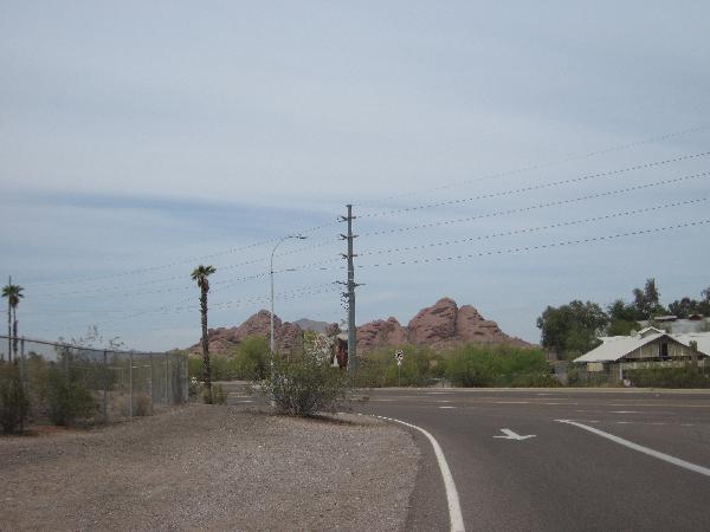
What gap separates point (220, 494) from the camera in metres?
13.6

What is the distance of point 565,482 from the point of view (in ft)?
44.2

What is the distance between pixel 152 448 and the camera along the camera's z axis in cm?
1909

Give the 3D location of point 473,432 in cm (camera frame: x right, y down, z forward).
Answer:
(331, 462, 2570)

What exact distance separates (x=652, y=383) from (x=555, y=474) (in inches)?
1900

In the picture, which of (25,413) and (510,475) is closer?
(510,475)

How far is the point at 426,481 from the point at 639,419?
53.8ft

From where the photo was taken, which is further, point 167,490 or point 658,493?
point 167,490

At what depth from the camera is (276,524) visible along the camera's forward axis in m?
10.9

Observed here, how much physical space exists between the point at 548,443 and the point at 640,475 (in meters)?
6.60

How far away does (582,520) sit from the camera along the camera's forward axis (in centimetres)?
1023

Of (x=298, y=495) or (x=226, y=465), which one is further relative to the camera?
(x=226, y=465)

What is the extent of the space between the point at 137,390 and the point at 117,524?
1949 centimetres

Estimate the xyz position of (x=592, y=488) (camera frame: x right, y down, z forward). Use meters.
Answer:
(3.26, 3.07, 12.72)

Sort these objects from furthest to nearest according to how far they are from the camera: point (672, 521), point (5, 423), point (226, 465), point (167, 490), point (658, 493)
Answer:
point (5, 423), point (226, 465), point (167, 490), point (658, 493), point (672, 521)

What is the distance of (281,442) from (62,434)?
520cm

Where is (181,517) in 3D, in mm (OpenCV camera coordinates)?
(-2221, 3222, 11844)

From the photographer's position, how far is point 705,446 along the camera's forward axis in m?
18.5

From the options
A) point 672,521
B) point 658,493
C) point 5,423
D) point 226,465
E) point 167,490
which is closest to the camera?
point 672,521

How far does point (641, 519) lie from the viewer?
33.3 feet

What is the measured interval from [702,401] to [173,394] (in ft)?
71.3

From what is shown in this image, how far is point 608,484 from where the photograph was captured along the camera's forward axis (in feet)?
43.1

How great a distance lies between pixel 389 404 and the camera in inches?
1791
